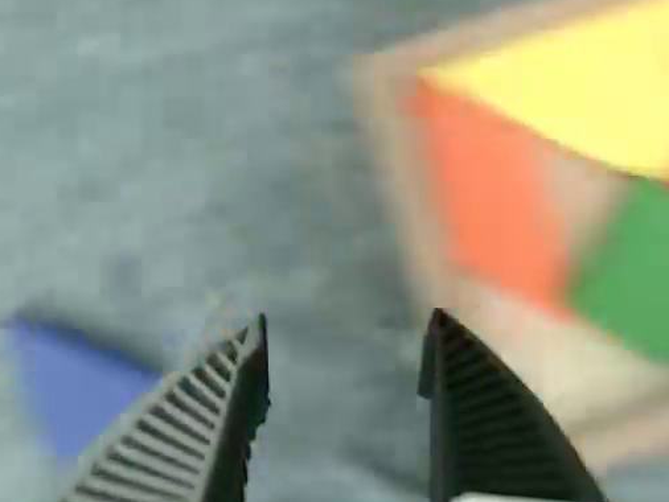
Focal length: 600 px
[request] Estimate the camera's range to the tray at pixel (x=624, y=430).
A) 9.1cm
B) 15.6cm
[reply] B)
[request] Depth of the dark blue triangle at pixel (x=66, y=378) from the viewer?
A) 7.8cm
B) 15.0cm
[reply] B)
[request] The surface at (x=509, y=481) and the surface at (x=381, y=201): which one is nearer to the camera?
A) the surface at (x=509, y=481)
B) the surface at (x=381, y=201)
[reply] A)
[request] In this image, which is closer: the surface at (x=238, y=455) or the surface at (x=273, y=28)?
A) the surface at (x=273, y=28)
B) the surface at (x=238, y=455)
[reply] B)
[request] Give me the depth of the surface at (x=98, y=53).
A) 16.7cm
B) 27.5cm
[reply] A)
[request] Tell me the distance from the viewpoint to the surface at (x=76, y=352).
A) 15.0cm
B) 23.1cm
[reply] A)
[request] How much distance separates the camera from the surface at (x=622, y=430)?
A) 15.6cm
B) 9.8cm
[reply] A)
